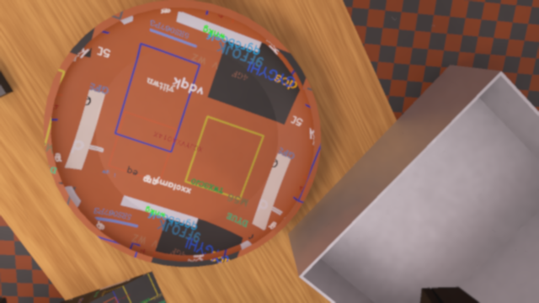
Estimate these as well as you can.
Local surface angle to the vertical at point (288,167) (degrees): 64
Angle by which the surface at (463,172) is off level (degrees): 0
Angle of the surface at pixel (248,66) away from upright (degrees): 70
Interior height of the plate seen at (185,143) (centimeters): 1.7
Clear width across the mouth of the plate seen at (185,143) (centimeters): 17.7
